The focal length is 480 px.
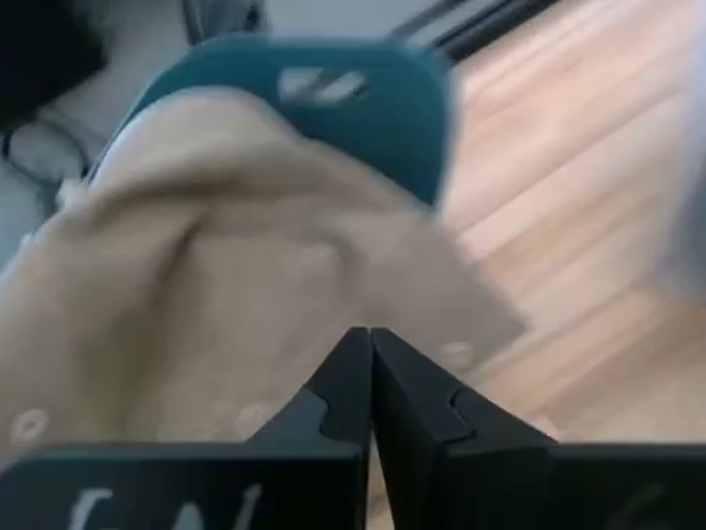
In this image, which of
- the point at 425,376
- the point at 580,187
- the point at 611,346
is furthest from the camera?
the point at 580,187

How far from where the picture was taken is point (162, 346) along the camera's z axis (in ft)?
0.535

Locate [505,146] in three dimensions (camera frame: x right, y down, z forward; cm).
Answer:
(11.1, -8.6, 35.4)

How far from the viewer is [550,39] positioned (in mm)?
397

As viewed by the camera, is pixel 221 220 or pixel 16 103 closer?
pixel 221 220

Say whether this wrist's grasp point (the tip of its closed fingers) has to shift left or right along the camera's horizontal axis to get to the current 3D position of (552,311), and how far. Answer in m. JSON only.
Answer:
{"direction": "right", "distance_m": 0.114}

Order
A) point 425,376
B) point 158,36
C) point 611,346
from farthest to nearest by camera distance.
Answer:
point 158,36 → point 611,346 → point 425,376

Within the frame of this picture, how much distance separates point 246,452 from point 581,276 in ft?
0.985

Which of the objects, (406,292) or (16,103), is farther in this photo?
(16,103)

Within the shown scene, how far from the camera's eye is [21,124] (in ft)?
5.899

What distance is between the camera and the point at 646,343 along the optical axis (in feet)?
0.888

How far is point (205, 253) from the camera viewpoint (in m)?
0.167

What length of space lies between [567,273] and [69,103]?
2080mm

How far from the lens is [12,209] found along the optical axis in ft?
5.478

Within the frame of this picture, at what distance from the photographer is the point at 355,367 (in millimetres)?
83

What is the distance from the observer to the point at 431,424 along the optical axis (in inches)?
2.52

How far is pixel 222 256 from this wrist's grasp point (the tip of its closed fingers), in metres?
0.079

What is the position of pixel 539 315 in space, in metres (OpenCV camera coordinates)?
(0.111, 0.030, 0.290)

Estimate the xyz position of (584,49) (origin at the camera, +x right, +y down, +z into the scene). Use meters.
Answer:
(0.182, -0.170, 0.384)

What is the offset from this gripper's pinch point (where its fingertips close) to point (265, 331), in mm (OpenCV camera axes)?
(-34, 2, 50)

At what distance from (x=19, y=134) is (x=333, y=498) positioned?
2222 mm

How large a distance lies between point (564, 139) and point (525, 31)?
0.122 m

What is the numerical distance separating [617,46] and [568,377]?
269mm

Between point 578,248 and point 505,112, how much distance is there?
0.414ft

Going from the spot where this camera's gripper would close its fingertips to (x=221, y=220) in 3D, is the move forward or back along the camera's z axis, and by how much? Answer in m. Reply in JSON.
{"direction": "forward", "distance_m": 0.060}

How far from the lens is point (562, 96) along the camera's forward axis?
366 mm

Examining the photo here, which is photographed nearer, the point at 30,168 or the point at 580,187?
the point at 580,187
